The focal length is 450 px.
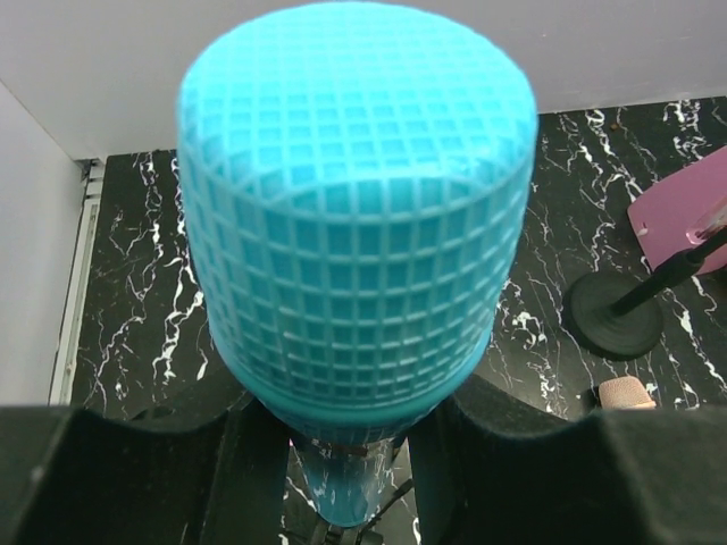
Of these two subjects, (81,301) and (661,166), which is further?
(661,166)

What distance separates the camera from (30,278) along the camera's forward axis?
52.7cm

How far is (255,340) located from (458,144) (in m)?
0.039

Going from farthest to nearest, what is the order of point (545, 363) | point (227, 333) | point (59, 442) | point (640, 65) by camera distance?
point (640, 65), point (545, 363), point (227, 333), point (59, 442)

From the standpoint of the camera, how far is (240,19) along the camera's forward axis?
49.4 cm

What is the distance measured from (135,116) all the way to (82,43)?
0.108 metres

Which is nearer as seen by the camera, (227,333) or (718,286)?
(227,333)

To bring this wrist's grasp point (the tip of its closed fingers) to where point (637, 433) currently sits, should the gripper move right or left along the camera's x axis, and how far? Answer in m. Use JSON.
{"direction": "right", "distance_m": 0.023}

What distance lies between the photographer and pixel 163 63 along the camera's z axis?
528mm

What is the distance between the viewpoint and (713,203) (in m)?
0.466

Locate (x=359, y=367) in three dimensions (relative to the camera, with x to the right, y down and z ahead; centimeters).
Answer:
(0.1, 1.3, 6.4)

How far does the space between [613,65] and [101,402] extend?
2.570 ft

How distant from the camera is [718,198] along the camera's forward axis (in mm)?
461

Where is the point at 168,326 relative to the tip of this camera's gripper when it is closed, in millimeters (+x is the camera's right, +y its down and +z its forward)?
(-220, 42, 379)

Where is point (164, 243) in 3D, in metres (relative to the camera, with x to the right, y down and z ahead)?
(-0.249, -0.043, 0.578)

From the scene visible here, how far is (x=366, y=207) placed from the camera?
0.047m

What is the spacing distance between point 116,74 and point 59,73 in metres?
0.063

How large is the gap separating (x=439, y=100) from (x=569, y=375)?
516mm

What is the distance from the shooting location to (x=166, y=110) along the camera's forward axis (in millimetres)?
590

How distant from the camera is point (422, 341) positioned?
62 millimetres

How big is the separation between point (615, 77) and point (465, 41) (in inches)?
28.18

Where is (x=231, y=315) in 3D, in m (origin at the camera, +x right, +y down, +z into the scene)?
(-0.018, 0.006, 0.065)

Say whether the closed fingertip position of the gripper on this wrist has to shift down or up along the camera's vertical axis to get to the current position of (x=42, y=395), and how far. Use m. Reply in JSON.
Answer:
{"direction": "down", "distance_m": 0.123}

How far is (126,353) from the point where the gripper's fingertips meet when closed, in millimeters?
455

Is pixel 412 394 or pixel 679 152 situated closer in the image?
pixel 412 394

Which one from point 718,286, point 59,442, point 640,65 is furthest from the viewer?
point 640,65

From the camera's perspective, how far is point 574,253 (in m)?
0.562
